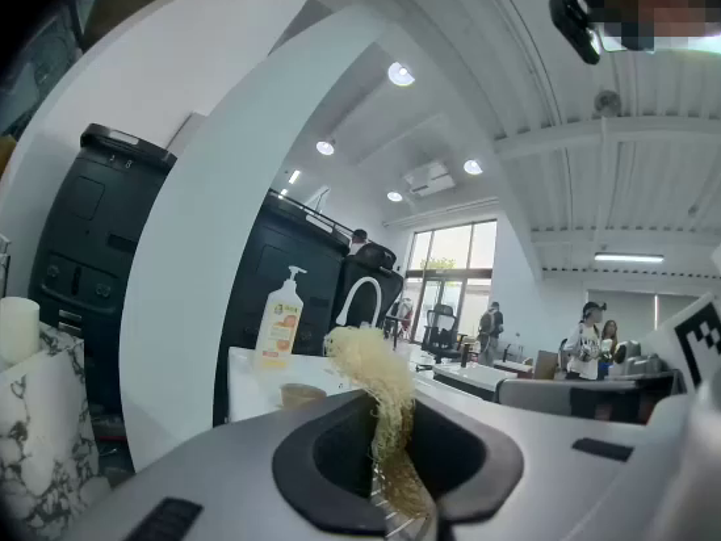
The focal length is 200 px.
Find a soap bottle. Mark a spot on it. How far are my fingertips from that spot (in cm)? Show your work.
Where the fingertips would meet: pixel (405, 385), depth: about 11.0 cm
Soap bottle: pixel (281, 317), depth: about 49.8 cm
Forward = object depth - fingertip depth = 49.8 - 11.0 = 38.8 cm
Right of the fingertips: about -30.8 cm
Down from the fingertips: about 0.7 cm
Straight-line distance = sqrt(forward^2 + right^2 + down^2) = sqrt(38.8^2 + (-30.8)^2 + 0.7^2) = 49.5 cm
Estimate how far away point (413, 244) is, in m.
6.25
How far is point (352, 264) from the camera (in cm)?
113.1
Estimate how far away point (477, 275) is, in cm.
508.4
